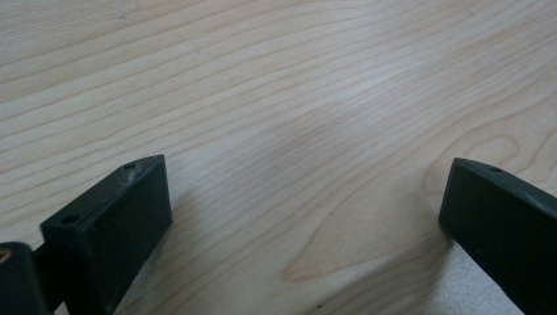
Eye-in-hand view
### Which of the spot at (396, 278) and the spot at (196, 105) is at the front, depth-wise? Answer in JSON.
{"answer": "spot at (396, 278)"}

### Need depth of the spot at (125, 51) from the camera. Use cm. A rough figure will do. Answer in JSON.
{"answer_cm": 13}

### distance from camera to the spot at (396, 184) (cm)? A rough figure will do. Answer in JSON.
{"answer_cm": 10}

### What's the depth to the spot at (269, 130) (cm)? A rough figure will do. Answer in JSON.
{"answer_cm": 11}

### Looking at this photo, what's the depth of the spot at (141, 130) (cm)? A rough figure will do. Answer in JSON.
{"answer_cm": 11}

